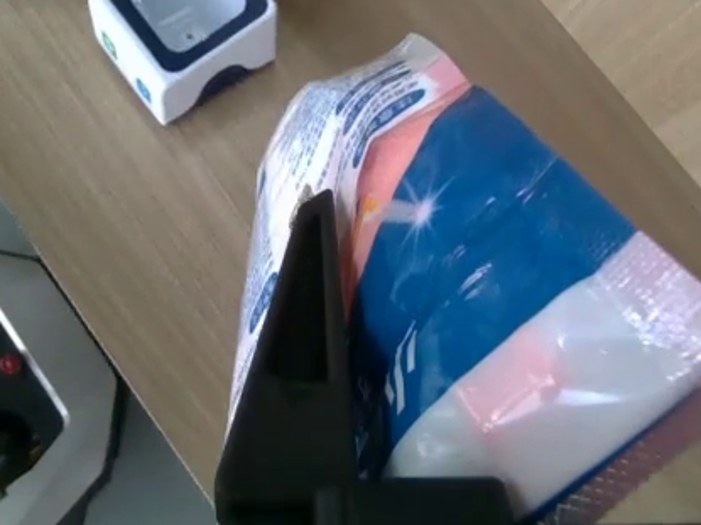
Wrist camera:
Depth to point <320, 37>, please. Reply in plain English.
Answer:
Point <320, 37> sits 44.1 cm from the camera.
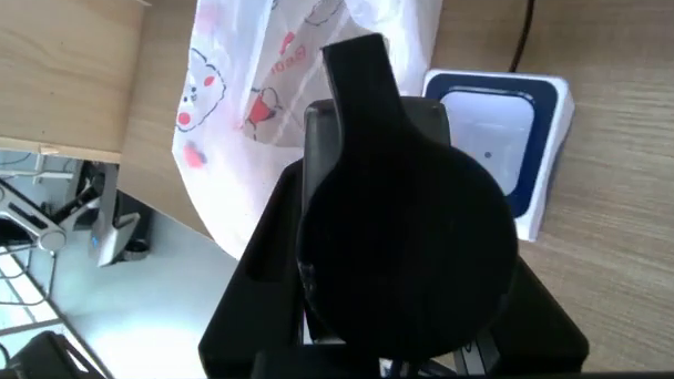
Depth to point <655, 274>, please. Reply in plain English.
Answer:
Point <655, 274> sits 21.9 cm from the camera.
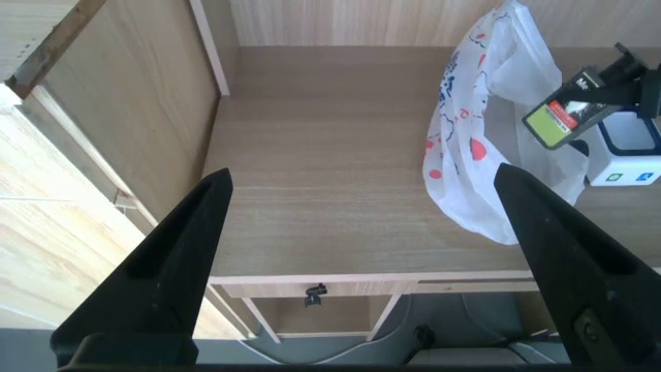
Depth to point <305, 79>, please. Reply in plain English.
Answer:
Point <305, 79> sits 59.2 cm from the camera.
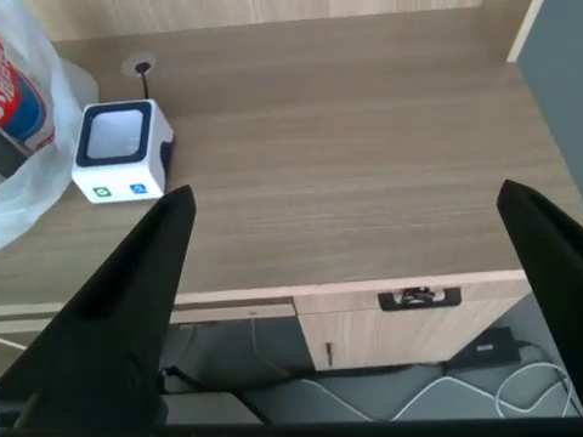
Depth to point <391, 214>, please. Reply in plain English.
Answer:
Point <391, 214> sits 45.0 cm from the camera.
